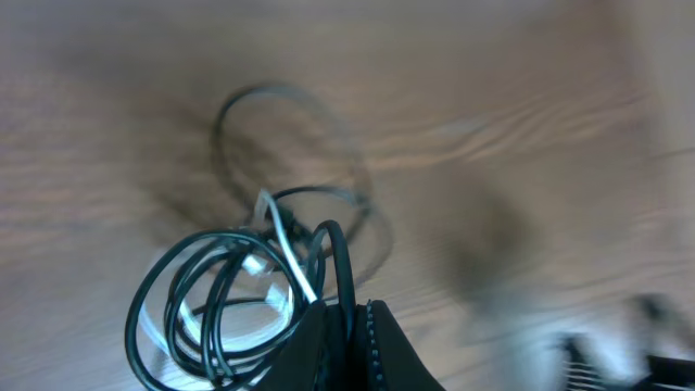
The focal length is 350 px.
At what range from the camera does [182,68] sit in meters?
0.34

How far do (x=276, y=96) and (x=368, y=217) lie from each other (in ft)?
0.54

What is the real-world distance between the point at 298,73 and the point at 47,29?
220mm

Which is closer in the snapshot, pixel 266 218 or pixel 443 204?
pixel 266 218

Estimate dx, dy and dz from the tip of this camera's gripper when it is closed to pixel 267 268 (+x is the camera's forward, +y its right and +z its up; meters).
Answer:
(0.239, -0.077, -0.035)

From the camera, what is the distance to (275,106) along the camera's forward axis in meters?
0.37

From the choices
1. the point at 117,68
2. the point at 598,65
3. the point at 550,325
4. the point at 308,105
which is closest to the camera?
the point at 117,68

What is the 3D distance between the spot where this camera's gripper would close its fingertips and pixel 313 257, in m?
0.25

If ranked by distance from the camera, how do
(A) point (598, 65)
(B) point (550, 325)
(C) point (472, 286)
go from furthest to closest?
1. (A) point (598, 65)
2. (B) point (550, 325)
3. (C) point (472, 286)

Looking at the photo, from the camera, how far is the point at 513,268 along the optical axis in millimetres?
471

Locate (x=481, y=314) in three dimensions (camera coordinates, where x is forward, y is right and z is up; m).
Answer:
(0.439, 0.164, -0.148)

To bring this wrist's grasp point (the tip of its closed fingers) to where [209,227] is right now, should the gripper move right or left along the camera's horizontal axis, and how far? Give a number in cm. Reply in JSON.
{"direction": "left", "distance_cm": 13.0}

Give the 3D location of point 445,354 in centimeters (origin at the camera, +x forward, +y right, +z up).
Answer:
(41.0, 11.2, -18.5)

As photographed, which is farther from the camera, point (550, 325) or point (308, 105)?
point (550, 325)

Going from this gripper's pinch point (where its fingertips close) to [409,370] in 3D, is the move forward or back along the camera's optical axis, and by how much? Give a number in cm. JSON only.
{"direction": "back", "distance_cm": 3.6}

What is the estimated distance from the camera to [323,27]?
0.41 metres

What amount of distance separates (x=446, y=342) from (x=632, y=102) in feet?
1.94

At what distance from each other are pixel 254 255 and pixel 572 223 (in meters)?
0.48

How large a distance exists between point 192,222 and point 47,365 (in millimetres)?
147

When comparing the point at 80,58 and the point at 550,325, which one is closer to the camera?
the point at 80,58

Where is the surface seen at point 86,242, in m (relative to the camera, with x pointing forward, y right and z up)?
(0.286, -0.217, -0.038)

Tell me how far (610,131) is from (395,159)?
45.0 cm

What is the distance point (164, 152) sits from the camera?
12.60 inches

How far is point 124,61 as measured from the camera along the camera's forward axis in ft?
1.04

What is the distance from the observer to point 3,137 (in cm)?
27.5

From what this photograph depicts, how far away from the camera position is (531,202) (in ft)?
1.65

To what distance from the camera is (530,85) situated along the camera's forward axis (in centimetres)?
54.2
